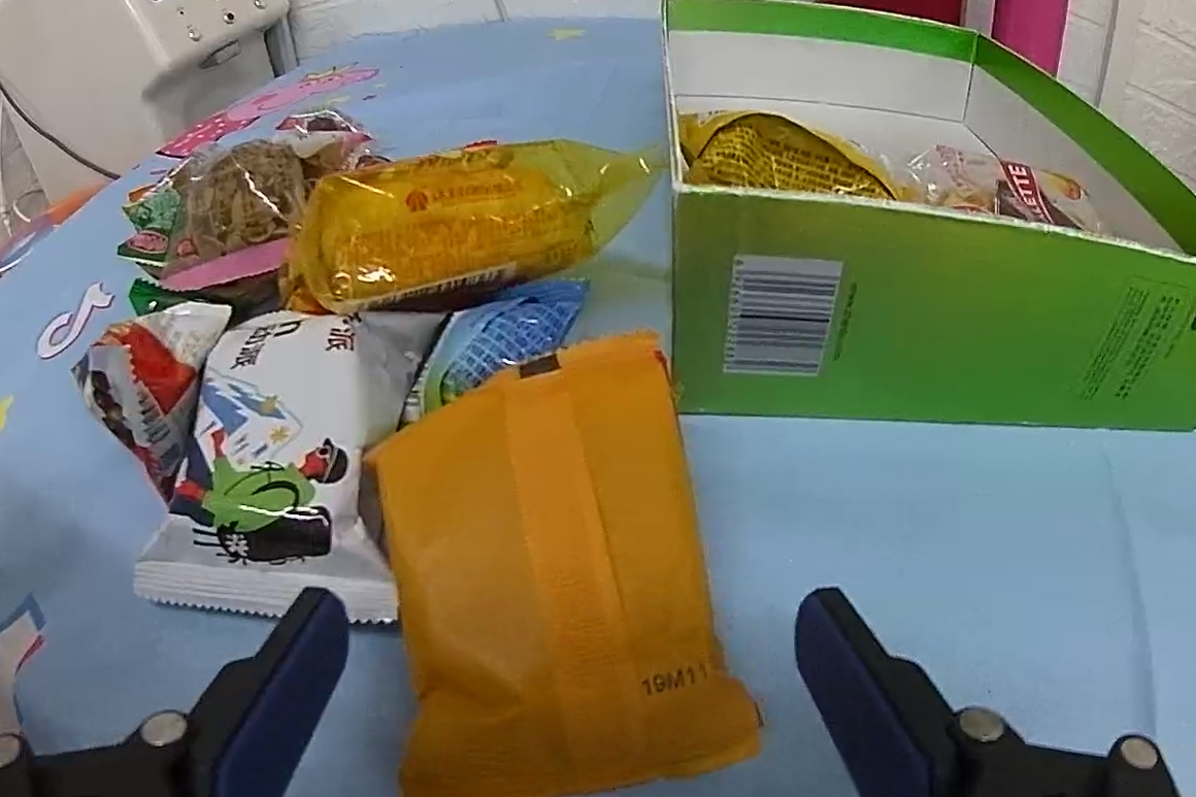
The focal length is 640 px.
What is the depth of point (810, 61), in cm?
32.5
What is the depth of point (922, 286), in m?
0.13
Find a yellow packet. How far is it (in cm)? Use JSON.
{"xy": [462, 227], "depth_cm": 15.8}
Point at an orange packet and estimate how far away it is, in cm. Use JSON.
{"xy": [565, 572], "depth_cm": 10.8}
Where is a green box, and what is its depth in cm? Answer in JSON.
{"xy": [957, 314], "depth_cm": 13.6}
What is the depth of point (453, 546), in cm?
11.2
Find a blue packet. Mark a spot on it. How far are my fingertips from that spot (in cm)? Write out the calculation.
Where the fingertips would meet: pixel (572, 600), depth ≈ 12.9 cm
Blue packet: pixel (503, 335), depth ≈ 15.8 cm
Ahead = object depth − fingertip depth = 15.8 − 12.9 = 2.9 cm
Right of the fingertips ≈ -1.7 cm
Down from the fingertips ≈ -5.9 cm
Straight-line distance = √(ahead² + right² + down²) = √(2.9² + (-1.7)² + (-5.9)²) = 6.8 cm
